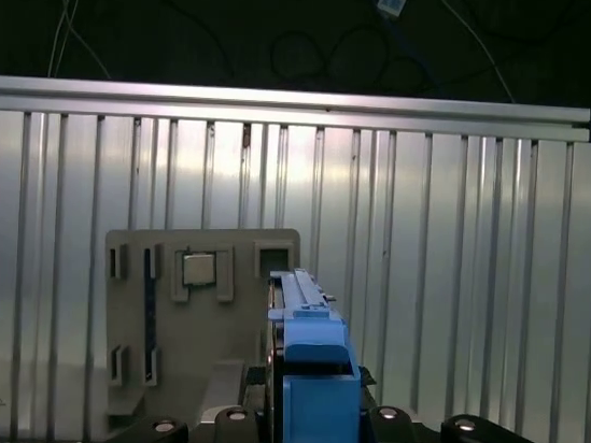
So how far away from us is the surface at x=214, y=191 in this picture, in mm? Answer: ~462 millimetres
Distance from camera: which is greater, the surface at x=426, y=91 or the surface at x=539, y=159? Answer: The surface at x=426, y=91
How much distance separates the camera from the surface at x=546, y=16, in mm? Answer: ~1354 millimetres
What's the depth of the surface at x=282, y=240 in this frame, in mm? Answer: ~450 millimetres
